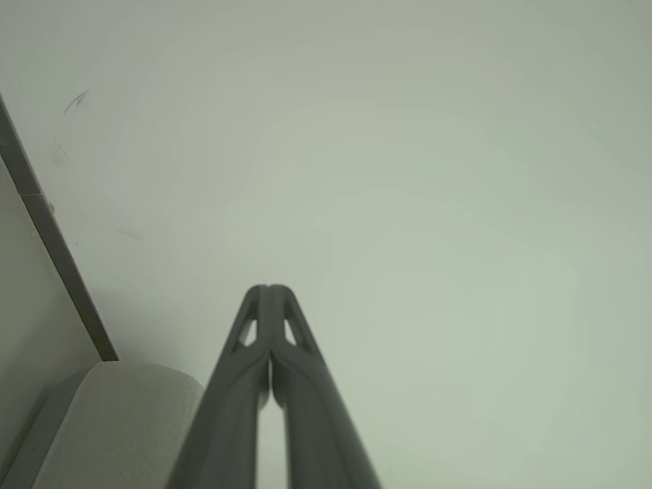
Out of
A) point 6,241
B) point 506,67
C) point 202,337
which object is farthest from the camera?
point 202,337

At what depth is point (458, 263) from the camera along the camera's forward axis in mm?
738

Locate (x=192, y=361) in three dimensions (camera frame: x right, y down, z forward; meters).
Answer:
(-0.334, 0.294, 0.892)

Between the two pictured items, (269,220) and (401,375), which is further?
(401,375)

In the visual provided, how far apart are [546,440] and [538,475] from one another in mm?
188

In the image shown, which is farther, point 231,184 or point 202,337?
point 202,337

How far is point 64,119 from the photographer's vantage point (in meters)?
0.602

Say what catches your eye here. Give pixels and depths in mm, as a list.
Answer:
- seat (112,432): 625 mm

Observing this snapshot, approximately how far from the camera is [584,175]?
2.103 feet

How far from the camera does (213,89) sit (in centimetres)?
62.3

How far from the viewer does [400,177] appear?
65.7cm

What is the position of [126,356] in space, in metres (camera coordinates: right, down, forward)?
(-0.495, 0.278, 0.860)

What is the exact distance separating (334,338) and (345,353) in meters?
0.055

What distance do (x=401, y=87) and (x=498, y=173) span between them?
207 millimetres

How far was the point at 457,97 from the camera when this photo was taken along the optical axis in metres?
0.594

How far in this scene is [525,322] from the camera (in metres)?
0.810

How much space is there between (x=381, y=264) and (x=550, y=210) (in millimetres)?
290

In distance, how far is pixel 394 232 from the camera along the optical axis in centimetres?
70.8
